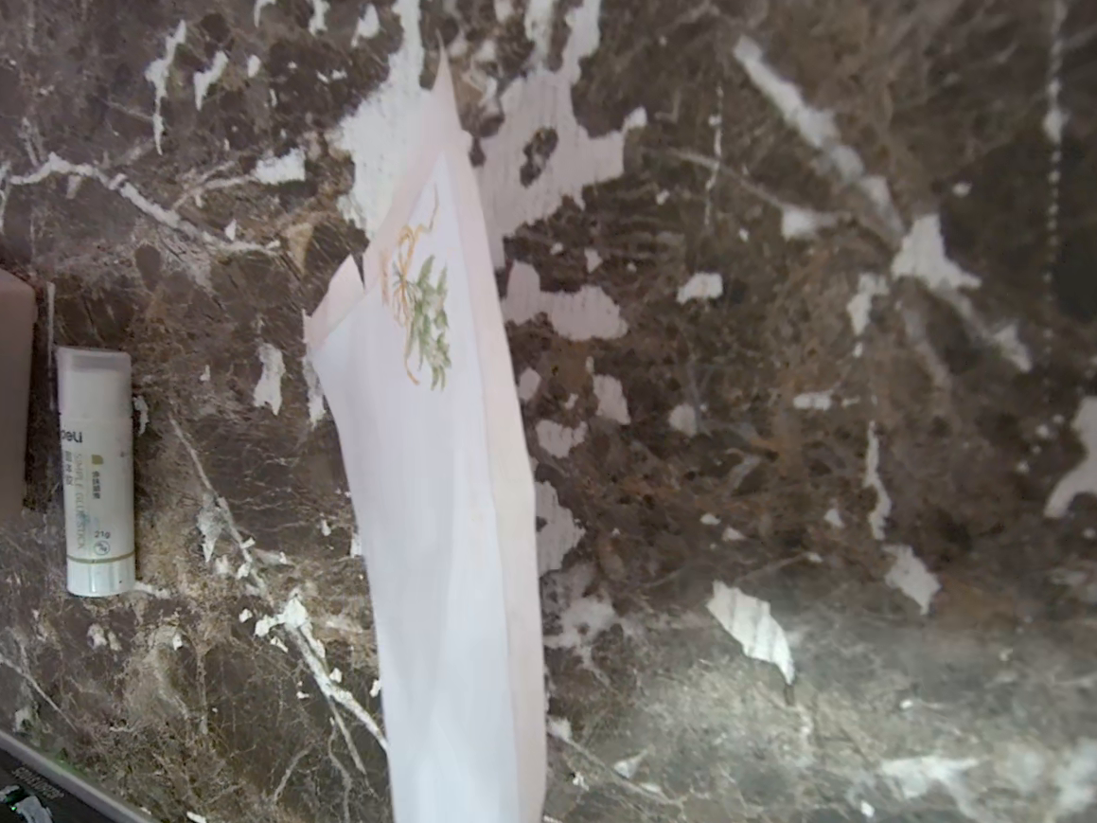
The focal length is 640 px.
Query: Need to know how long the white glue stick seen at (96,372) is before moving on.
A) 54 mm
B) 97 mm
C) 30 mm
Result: B
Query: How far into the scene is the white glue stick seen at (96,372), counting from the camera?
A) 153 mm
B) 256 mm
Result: B
